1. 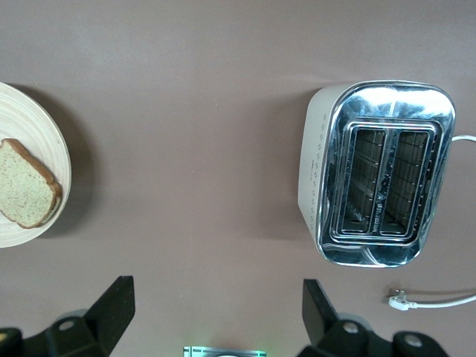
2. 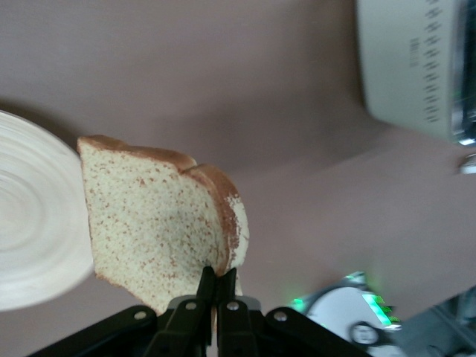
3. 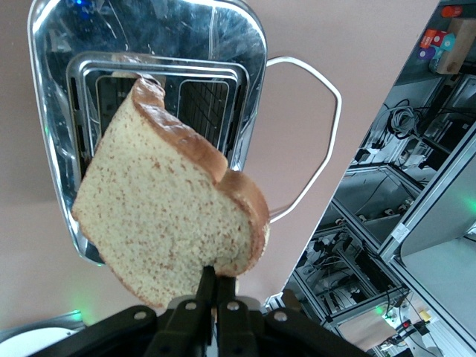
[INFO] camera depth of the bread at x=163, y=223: 0.151 m
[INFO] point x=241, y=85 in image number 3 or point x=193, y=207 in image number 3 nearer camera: point x=193, y=207 in image number 3
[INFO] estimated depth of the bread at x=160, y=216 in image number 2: 0.156 m
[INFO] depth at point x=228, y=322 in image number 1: 0.653 m
